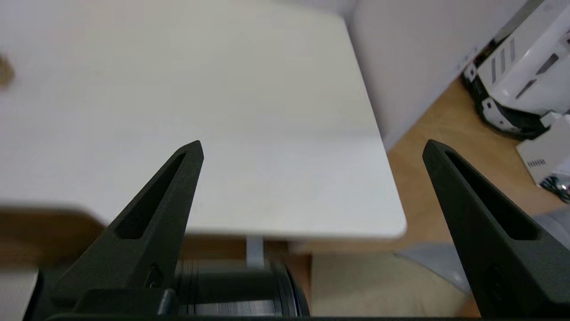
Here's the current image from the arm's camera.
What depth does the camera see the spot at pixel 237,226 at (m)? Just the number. 0.352
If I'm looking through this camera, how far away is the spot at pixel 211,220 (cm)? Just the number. 34.8
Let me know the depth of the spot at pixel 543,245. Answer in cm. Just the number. 7.4
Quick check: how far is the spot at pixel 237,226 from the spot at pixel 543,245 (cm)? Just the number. 31.1
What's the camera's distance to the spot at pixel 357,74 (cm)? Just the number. 61.1
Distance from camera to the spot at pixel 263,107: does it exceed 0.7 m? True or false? false
